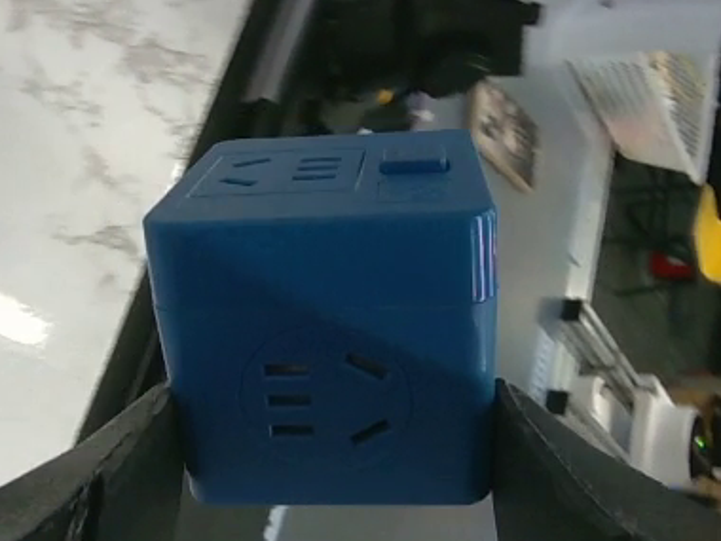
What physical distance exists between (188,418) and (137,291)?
27.8 centimetres

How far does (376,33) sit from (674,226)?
3.714 m

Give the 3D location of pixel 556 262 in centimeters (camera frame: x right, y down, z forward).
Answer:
(22.4, -0.8, 85.7)

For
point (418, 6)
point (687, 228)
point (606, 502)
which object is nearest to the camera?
point (606, 502)

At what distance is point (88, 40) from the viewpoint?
0.367 meters

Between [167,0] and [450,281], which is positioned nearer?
[450,281]

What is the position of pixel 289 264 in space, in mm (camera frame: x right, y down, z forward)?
(-12, -1, 122)

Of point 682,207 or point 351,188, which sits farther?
point 682,207

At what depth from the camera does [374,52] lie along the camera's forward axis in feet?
1.589

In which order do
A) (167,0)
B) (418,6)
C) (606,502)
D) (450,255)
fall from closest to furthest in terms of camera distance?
1. (606,502)
2. (450,255)
3. (167,0)
4. (418,6)

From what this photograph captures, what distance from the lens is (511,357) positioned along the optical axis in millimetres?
752

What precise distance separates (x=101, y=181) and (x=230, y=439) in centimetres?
27.1

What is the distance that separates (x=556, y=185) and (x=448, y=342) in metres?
0.769

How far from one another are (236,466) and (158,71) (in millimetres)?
315

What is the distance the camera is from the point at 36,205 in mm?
342

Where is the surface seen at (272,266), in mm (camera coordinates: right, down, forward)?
(-15, -1, 122)

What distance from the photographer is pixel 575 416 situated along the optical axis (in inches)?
33.94

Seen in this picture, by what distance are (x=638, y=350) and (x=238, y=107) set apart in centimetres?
352.1

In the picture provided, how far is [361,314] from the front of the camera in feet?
0.407

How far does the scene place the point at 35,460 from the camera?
337mm

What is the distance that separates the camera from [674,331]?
163.24 inches

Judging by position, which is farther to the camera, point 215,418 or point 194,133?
point 194,133

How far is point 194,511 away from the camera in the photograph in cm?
40.8
